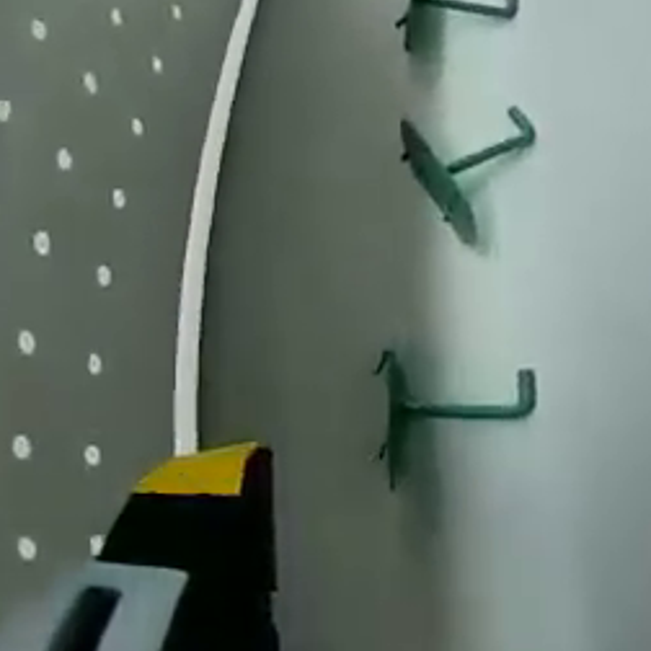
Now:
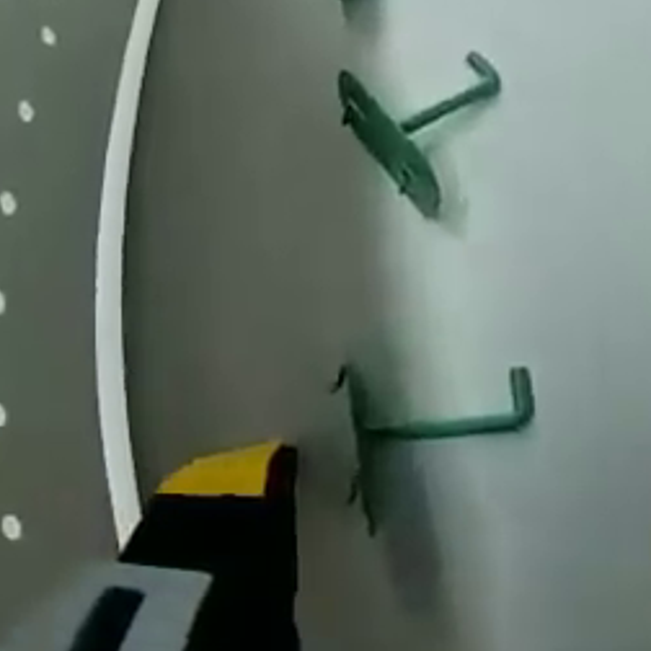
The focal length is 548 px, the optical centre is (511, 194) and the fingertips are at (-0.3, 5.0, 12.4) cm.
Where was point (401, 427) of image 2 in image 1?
[426, 407]
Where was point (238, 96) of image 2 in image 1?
[314, 131]
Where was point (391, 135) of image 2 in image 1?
[438, 175]
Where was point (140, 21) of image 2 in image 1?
[226, 76]
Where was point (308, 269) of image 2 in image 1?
[364, 274]
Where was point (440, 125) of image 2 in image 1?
[481, 168]
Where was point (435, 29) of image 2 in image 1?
[484, 85]
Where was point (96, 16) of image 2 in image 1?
[167, 74]
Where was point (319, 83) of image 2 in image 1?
[384, 126]
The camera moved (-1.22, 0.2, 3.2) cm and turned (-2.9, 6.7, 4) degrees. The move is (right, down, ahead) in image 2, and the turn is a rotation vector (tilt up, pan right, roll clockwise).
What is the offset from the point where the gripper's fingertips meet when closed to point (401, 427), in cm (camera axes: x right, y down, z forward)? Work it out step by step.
In image 1: (426, 407)
Lens distortion: too large to triangulate
Depth ~ 12.1 cm
Right of the camera ~ -2.6 cm
Down from the camera ~ 5.6 cm
Offset = (right, down, depth) - fingertips = (-2.6, 5.6, 12.1) - (-0.3, 5.0, 12.4) = (-2.3, 0.6, -0.3) cm
Between the fingers? maybe
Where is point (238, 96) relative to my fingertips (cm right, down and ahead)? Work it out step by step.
In image 1: (314, 131)
Lens distortion: too large to triangulate
Depth ~ 15.6 cm
Right of the camera ~ -8.6 cm
Down from the camera ~ -3.1 cm
Offset = (right, down, depth) - fingertips = (-8.6, -3.1, 15.6) - (-0.3, 5.0, 12.4) = (-8.3, -8.1, 3.2) cm
Between the fingers? no
